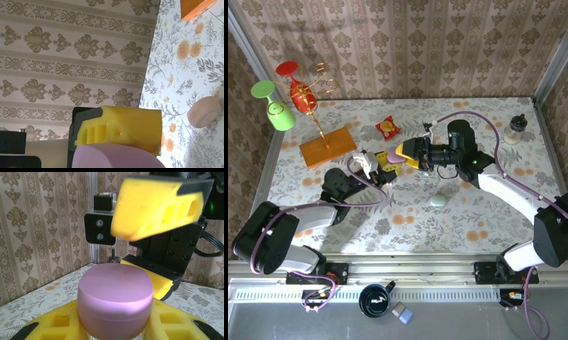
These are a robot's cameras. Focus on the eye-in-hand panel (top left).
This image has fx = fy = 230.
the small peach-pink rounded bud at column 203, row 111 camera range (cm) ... 36.1
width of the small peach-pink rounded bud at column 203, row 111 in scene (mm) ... 53
